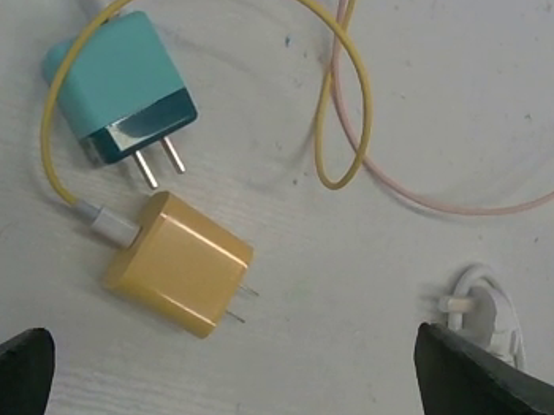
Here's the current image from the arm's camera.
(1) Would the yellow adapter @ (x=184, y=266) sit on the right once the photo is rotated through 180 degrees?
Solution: yes
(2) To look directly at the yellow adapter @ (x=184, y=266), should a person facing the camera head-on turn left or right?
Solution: right
